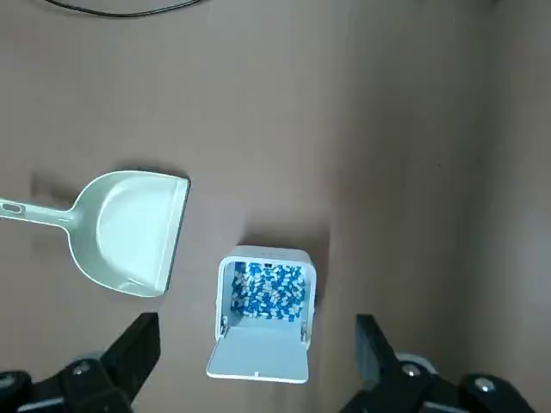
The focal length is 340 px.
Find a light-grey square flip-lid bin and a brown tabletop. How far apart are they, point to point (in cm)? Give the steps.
Light-grey square flip-lid bin: pixel (268, 302), depth ≈ 62.6 cm
Brown tabletop: pixel (250, 112), depth ≈ 60.4 cm
Difference across the image ≈ 35.2 cm
Depth difference = 62.6 − 60.4 = 2.2 cm
Distance = √(difference across the image² + depth difference²) = √(35.2² + 2.2²) = 35.3 cm
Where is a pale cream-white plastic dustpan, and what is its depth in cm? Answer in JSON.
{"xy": [130, 233], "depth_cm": 62.9}
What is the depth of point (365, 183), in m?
0.61
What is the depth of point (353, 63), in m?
0.59
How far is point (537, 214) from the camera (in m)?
0.61
